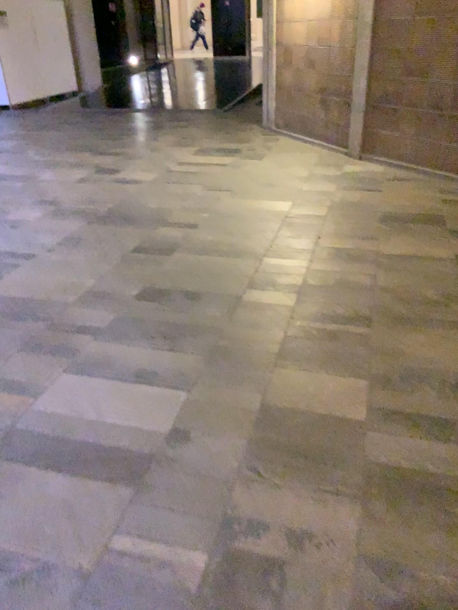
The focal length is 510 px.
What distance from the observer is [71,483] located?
1.69 meters

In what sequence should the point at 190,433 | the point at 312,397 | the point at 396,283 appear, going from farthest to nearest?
the point at 396,283 > the point at 312,397 > the point at 190,433

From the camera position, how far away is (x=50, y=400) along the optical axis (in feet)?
6.80

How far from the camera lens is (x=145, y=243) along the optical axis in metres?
3.54

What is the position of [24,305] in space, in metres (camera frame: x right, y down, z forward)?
(-1.13, 0.04, 2.80)

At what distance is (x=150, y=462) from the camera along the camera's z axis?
1.76 meters

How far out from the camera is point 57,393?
6.94ft

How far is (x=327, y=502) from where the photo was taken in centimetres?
158

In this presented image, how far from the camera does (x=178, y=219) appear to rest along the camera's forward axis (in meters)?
3.94

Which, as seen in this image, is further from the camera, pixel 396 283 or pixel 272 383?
pixel 396 283

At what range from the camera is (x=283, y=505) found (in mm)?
1580

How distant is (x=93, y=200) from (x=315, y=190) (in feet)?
6.42

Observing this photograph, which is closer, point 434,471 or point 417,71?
point 434,471

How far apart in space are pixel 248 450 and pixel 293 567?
1.49ft

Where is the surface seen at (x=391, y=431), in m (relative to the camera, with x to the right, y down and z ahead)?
(0.60, 0.49, 1.85)

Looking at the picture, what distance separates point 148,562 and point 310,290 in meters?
1.76

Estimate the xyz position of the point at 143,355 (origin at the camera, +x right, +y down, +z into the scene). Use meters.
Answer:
(-0.39, 0.26, 2.35)

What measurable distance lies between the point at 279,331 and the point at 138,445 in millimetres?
937

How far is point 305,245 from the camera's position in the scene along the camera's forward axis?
3.41 m

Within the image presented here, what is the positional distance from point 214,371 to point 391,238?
189cm

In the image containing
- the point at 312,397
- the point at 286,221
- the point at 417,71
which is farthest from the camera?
the point at 417,71

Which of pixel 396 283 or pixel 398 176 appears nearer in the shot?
pixel 396 283

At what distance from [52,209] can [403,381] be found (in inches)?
130
